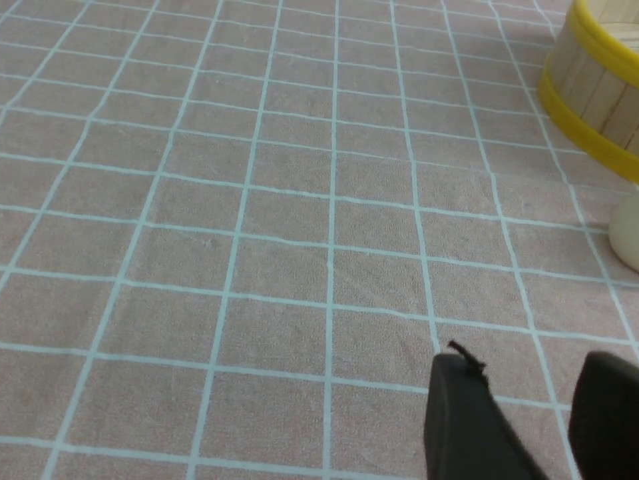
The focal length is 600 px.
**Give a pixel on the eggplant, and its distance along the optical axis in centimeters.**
Not visible.

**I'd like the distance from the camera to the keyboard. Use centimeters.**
No keyboard in view.

